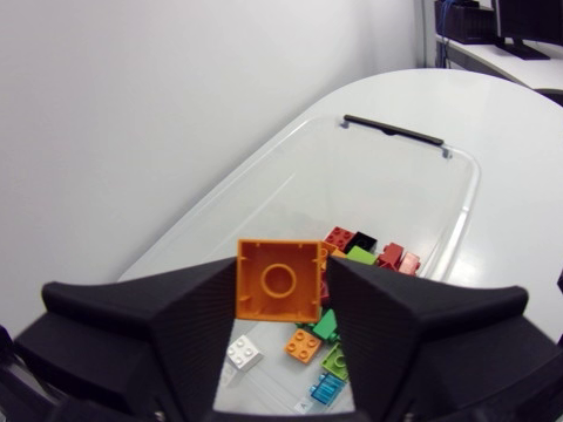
Query: Looking at this photo, what's the depth of the surface at (337,233) (mm)? A rough figure will do. Just the number.
Result: 353
Query: Looking at this photo, what's the depth of the surface at (397,265) (mm)? A rough figure will do. Just the number.
Result: 294
Query: Looking at this photo, what's the depth of the surface at (114,272) (mm)? A rough figure will do. Just the number.
Result: 423
